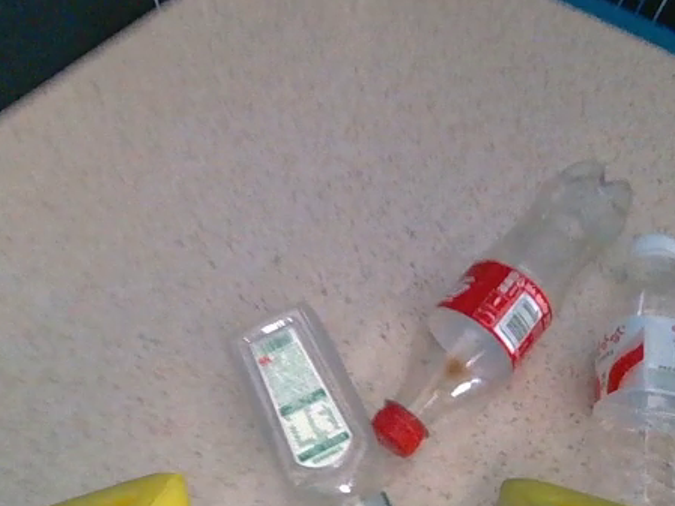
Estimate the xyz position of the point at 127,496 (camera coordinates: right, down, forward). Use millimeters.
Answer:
(-29, 34, 79)

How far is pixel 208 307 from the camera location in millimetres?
410

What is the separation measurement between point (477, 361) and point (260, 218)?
0.663 feet

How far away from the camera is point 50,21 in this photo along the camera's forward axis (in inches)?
19.80

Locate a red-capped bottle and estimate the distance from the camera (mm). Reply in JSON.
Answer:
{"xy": [490, 325], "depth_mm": 334}

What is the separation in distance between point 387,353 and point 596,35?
1.247 ft

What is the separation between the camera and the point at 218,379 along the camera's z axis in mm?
382

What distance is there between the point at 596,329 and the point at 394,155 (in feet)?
0.67

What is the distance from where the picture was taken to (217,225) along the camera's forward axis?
1.463ft

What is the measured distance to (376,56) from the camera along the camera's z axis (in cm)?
54.5

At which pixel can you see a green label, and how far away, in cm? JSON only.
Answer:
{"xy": [304, 415], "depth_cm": 30.7}

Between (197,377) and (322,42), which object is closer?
(197,377)

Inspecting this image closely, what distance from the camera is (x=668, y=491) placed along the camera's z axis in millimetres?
308

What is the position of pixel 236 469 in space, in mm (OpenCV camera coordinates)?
(-62, 133, 351)

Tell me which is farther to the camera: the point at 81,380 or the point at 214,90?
the point at 214,90

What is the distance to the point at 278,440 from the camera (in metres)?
0.30

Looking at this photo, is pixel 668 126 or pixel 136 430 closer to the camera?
pixel 136 430

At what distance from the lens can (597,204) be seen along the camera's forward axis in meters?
0.39

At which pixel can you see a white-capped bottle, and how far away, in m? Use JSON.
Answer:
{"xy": [656, 370], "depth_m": 0.319}

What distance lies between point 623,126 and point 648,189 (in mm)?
66
